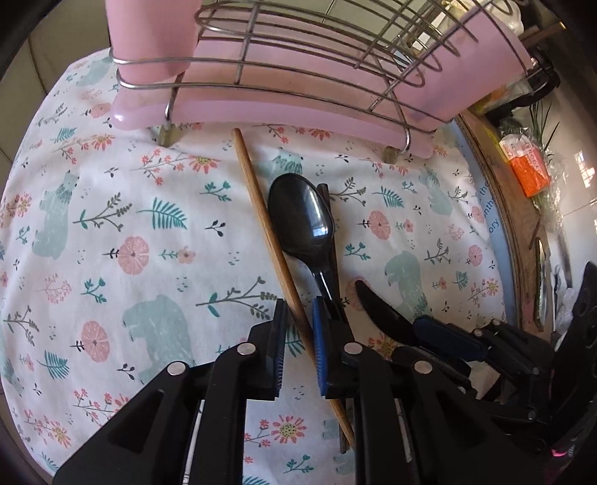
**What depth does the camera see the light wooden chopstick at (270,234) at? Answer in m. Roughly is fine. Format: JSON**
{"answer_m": 0.13}

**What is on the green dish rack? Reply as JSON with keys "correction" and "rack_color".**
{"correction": "The dish rack is not green; it is pink with metal wires.", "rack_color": "pink"}

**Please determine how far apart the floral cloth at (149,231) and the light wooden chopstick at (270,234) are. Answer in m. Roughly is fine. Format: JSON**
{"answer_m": 0.07}

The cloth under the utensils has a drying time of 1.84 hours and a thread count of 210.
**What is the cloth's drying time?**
The cloth's drying time is 1.84 hours.

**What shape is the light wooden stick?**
Long, thin and straight

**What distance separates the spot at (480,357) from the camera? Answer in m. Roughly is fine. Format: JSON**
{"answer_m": 0.10}

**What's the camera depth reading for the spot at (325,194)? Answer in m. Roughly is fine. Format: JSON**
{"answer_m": 0.14}

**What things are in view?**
Rack, patterned cloth, wooden stick, dark utensils, gripper, orange packet

